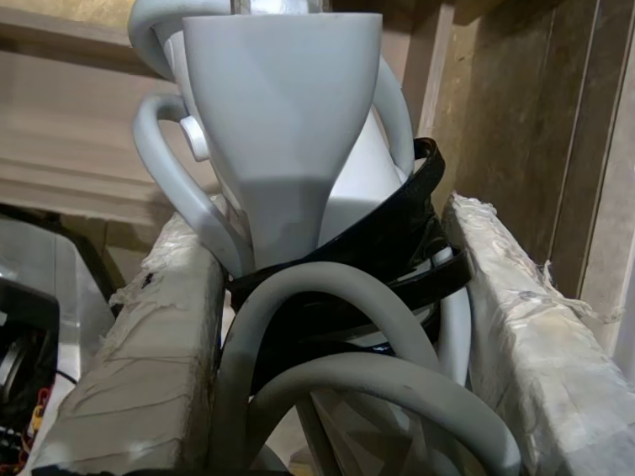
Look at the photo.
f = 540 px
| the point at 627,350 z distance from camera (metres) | 0.50 |
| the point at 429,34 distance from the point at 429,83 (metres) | 0.07 |
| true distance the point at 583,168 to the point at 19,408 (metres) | 0.86 |
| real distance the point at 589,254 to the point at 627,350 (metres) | 0.09 |
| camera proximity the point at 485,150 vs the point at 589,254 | point at 589,254 |
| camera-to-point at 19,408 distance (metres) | 0.83 |
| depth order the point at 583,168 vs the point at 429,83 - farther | point at 429,83 |
